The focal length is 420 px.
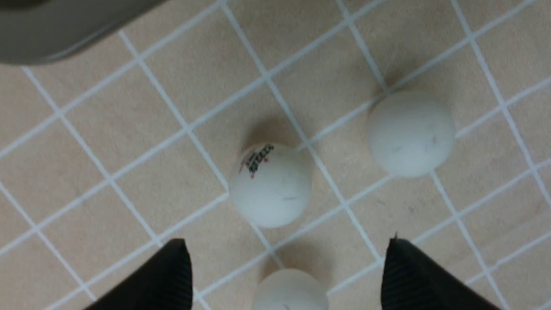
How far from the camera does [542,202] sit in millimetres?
231

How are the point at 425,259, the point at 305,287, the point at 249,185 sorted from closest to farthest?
the point at 425,259
the point at 249,185
the point at 305,287

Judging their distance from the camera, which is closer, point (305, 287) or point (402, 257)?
point (402, 257)

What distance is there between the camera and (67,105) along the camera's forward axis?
0.689ft

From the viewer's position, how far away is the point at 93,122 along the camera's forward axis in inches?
8.35

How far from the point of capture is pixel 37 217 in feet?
0.725

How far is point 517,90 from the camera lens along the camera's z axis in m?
0.218

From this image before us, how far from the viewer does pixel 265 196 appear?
184mm

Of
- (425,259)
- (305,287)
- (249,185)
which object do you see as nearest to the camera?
(425,259)

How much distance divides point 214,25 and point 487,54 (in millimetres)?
136

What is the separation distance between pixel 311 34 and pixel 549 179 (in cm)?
15.0

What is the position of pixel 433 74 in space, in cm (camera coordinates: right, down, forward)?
(8.0, -4.0, 21.4)

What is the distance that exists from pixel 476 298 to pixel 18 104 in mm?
214

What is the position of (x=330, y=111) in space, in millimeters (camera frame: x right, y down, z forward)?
(28, -22, 216)

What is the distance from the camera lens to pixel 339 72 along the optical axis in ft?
0.696

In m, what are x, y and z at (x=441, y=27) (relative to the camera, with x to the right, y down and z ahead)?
(0.082, -0.063, 0.210)

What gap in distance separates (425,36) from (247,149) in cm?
10.4

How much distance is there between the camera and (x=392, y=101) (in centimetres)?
19.2

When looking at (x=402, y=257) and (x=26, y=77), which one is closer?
(x=402, y=257)

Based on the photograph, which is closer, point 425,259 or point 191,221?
point 425,259

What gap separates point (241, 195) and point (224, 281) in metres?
0.069

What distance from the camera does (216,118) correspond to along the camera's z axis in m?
0.214

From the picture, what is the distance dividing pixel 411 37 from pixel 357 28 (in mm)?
28
